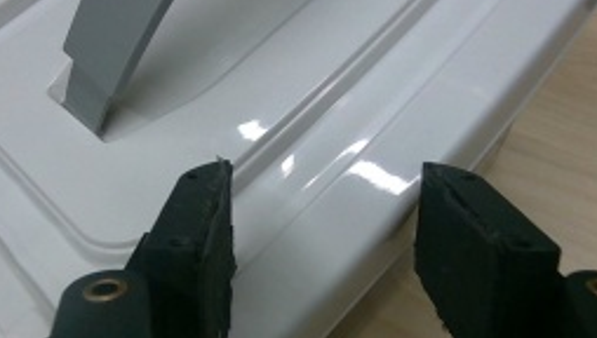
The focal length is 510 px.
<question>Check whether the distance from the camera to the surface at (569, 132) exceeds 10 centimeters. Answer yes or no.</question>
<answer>yes</answer>
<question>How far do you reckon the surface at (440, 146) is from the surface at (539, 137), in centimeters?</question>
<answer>about 17.0 centimeters</answer>
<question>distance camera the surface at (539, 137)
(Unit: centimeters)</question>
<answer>about 26.6 centimeters</answer>
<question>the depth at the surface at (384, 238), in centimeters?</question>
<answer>about 11.0 centimeters</answer>
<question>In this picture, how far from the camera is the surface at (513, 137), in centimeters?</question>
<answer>about 26.8 centimeters</answer>
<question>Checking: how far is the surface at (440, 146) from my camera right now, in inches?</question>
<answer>about 4.8 inches</answer>
